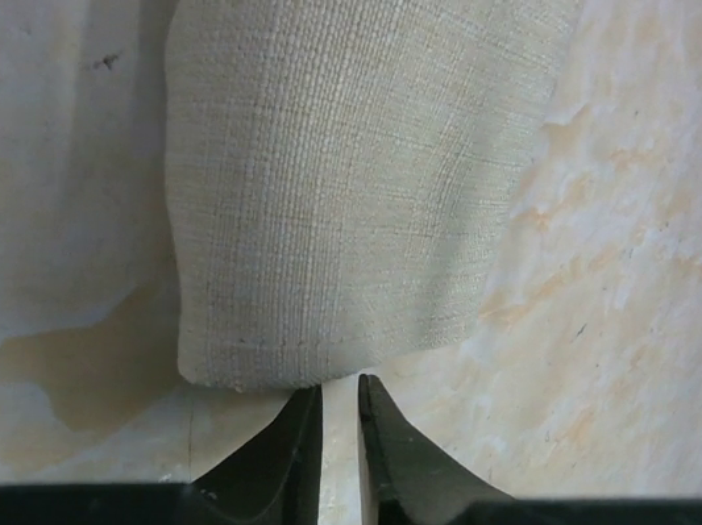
forward distance from fingertips along the tool axis to the cloth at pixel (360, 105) = 2 cm
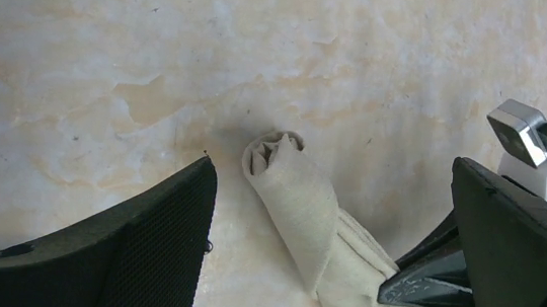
forward distance from fingertips along the tool axis to the cloth at pixel (343, 261) = 4 cm
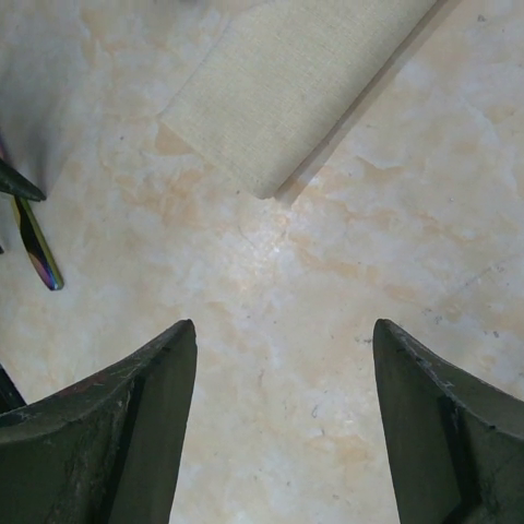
forward distance from fingertips along the tool axis to the rainbow-tinted knife = 18 cm
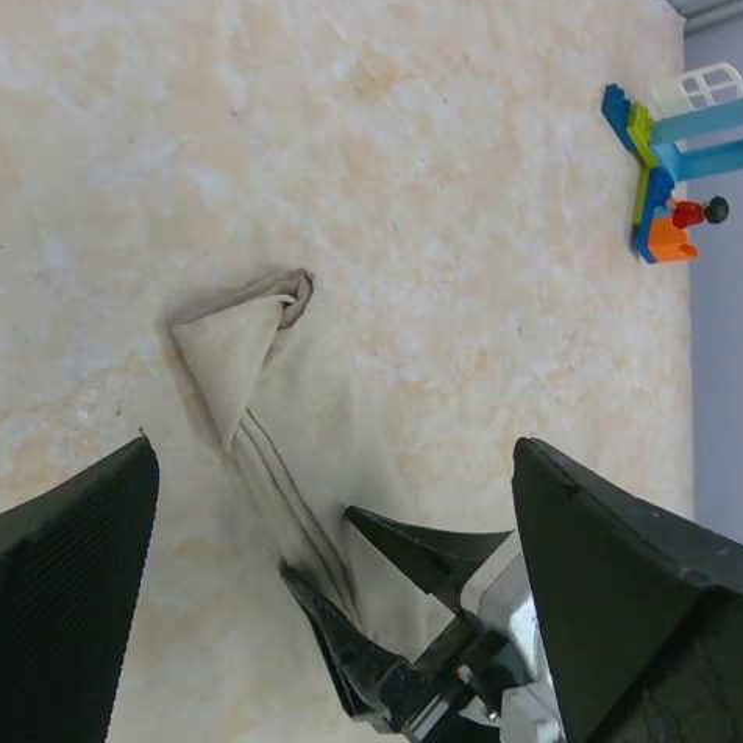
forward distance from fingertips along the tool axis to the cloth at pixel (267, 351) = 14 cm
